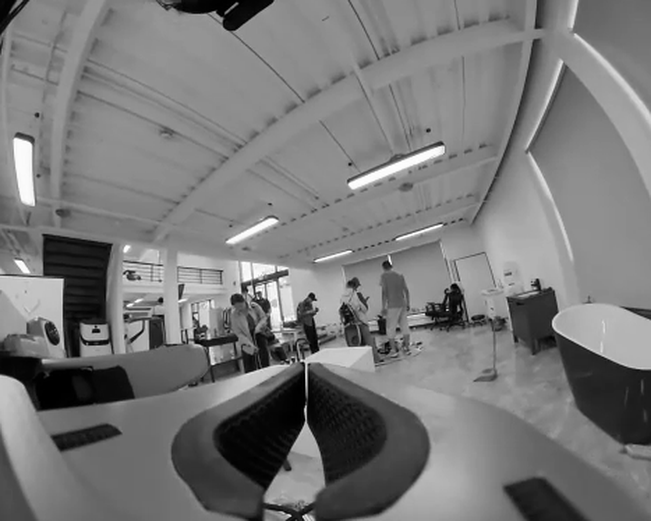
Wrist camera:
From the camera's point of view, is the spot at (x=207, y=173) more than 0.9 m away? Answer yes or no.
Yes
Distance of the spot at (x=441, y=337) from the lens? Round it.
Looks like 4.4 m.
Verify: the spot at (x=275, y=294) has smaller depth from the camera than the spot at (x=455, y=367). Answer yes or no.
No
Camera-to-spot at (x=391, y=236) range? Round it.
That's 5.0 m.
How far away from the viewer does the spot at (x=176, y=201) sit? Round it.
I'd estimate 2.6 m.
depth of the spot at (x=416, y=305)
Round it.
5.5 m, roughly.
